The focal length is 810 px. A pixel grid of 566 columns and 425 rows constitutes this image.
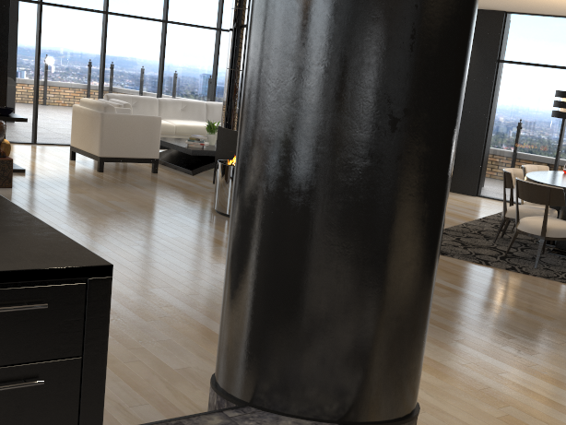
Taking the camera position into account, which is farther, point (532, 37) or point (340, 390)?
point (532, 37)

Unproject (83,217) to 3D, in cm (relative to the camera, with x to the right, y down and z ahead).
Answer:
(-184, 5, 768)

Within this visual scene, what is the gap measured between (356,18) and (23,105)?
1013cm

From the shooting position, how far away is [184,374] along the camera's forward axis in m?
4.16

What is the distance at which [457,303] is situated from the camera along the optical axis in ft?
19.9

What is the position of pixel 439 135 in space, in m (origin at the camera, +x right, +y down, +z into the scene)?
(0.60, -0.30, 3.11)

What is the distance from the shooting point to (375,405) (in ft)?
10.7

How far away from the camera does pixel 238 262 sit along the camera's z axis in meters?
3.32

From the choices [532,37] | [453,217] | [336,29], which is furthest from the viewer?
[532,37]

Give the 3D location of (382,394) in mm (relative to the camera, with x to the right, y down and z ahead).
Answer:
(401, 736, 3251)

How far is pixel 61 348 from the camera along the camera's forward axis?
2001mm

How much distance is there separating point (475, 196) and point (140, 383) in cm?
904

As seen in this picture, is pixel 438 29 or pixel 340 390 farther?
pixel 340 390

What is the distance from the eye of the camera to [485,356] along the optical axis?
492 centimetres

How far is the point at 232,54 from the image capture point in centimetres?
826

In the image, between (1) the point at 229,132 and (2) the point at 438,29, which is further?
(1) the point at 229,132

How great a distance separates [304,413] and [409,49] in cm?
148

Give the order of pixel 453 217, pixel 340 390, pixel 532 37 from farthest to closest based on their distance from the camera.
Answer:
pixel 532 37 → pixel 453 217 → pixel 340 390

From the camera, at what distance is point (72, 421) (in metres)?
2.06

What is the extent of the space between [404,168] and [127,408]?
1691 mm

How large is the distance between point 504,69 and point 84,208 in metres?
6.79

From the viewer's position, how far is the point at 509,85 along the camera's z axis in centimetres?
1190

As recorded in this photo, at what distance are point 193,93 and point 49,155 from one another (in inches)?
123
